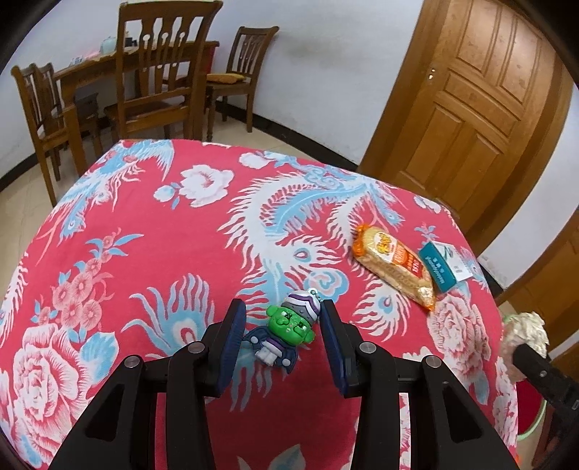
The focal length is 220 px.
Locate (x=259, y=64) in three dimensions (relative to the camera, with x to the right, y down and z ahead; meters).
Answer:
(-0.182, -1.329, 1.208)

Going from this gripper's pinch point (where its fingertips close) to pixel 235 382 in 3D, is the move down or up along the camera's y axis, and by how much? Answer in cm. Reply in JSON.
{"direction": "down", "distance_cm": 4.3}

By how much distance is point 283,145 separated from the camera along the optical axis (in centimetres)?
158.3

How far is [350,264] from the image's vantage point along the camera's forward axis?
0.190 m

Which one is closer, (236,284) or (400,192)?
(236,284)

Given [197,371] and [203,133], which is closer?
[197,371]

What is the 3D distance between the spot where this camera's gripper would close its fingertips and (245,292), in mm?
34

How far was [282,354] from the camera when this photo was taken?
110mm

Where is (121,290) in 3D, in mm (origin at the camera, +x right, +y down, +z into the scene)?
(-115, 31, 125)

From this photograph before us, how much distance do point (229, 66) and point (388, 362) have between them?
2037mm

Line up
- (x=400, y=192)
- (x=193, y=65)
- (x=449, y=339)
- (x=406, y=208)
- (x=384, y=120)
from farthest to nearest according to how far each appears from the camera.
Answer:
(x=384, y=120), (x=193, y=65), (x=400, y=192), (x=406, y=208), (x=449, y=339)

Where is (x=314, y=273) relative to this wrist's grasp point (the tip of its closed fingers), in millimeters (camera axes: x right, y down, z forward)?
(24, -14, 44)

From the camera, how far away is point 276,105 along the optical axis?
4.830 feet

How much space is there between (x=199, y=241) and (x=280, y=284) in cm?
7.3

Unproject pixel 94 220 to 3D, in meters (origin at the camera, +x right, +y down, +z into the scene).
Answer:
(-0.179, -0.025, 0.153)

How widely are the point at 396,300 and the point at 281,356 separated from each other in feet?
0.390

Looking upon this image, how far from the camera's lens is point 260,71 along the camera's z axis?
1.254 metres

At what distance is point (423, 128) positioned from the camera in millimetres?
1079

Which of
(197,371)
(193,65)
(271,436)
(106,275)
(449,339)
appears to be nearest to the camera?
(197,371)

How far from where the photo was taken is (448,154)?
3.435ft

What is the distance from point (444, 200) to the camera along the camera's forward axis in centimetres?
121.5

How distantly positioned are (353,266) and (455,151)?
144.1 cm

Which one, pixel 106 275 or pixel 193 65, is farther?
pixel 193 65

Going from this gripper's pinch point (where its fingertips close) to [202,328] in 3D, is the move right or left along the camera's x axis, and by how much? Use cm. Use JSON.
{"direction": "left", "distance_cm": 5.1}

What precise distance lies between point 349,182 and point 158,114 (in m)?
0.903

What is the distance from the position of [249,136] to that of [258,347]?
5.750 ft

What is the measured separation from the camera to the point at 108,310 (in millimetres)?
113
